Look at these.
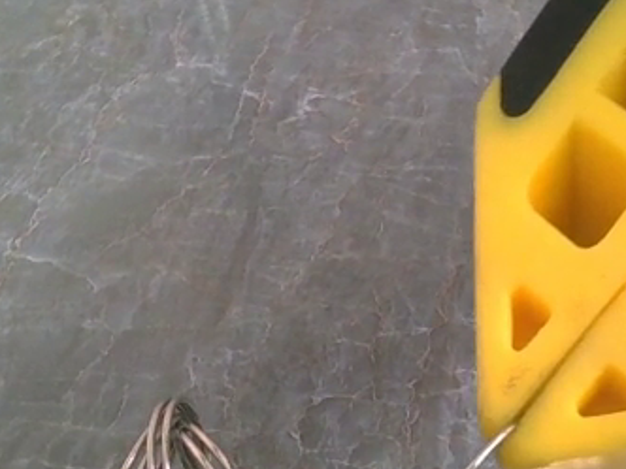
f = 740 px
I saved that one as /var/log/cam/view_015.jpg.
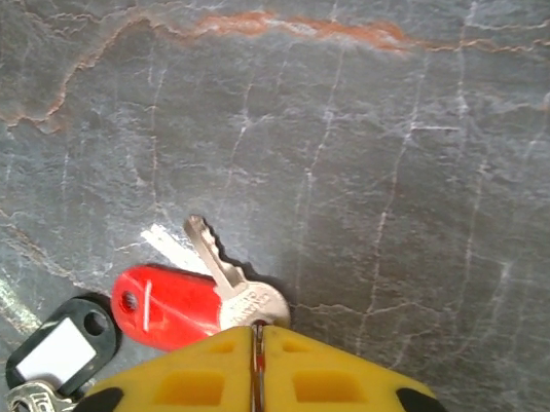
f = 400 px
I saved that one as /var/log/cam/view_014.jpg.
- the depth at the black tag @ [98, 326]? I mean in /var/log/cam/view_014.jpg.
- 118 millimetres
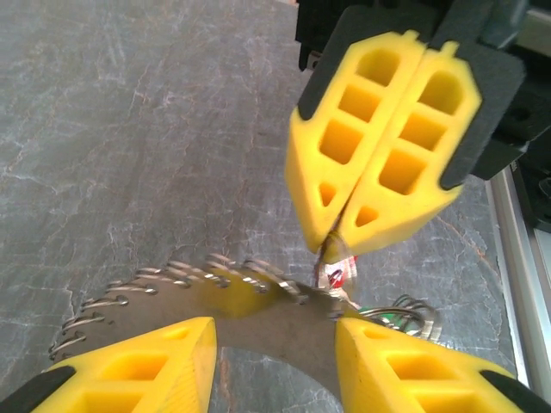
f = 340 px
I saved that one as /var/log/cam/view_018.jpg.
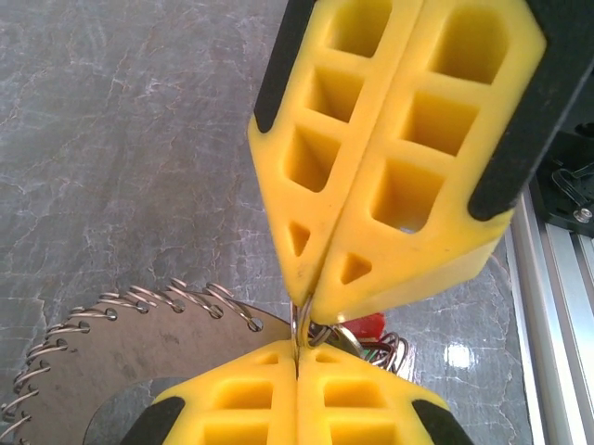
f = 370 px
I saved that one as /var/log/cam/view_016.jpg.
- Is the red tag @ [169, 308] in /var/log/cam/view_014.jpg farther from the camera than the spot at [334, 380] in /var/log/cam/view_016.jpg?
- Yes
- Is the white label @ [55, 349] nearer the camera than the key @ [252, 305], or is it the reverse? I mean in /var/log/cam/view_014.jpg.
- The key
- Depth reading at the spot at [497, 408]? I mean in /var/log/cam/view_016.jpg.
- 209 millimetres
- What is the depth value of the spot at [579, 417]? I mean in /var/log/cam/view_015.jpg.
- 70 millimetres
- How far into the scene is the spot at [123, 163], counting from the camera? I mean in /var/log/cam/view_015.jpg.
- 350 millimetres
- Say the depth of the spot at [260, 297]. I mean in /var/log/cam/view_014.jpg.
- 100 millimetres
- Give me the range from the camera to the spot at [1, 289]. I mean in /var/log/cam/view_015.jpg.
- 297 millimetres
